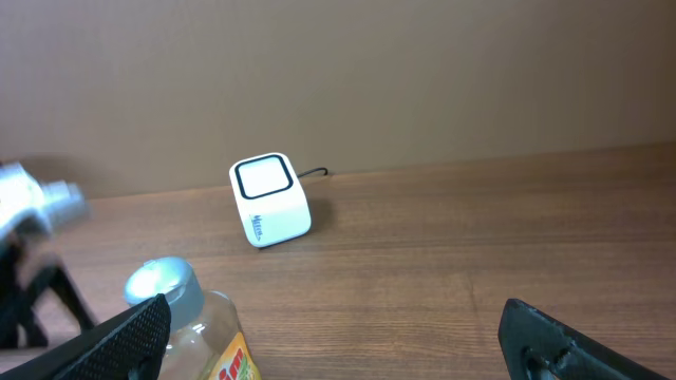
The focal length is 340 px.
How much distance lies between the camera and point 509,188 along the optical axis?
1.625 feet

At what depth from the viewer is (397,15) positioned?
1.648 ft

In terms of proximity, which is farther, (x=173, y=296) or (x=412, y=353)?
(x=412, y=353)

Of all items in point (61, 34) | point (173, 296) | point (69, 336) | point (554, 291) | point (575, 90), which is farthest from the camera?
point (61, 34)

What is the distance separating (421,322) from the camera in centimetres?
31.1

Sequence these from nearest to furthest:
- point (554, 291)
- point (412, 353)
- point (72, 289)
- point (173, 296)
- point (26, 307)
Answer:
point (173, 296) → point (26, 307) → point (72, 289) → point (412, 353) → point (554, 291)

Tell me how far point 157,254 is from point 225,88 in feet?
0.96

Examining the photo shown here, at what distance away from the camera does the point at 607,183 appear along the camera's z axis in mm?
467

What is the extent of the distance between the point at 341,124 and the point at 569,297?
40.5cm

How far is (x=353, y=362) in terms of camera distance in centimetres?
28.5

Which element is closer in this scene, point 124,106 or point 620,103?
point 620,103

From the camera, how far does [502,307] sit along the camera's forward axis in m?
0.31

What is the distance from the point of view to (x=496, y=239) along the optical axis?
0.40 metres

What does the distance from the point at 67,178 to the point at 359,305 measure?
0.71 m

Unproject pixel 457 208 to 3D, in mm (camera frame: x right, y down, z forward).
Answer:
(170, 27, 471)

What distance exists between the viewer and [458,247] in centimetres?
39.7

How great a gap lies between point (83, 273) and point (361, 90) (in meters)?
0.49

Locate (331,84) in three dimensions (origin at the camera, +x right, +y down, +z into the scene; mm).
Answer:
(-6, -171, 561)

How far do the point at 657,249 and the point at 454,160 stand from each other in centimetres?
30.0

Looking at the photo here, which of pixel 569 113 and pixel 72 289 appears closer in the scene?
pixel 72 289

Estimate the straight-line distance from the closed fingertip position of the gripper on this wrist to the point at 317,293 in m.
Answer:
0.28

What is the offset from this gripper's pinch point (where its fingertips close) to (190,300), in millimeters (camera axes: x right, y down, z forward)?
(-69, 19, 70)

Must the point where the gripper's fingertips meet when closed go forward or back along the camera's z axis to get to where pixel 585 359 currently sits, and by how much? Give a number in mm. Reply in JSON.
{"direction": "back", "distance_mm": 31}

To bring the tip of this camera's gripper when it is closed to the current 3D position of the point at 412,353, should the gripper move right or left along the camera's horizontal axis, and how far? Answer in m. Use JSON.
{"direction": "right", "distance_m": 0.065}

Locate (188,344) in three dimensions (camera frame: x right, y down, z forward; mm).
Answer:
(-70, 75, 164)

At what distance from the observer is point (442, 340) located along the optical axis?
29.1 cm

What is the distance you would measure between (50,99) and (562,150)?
91.8cm
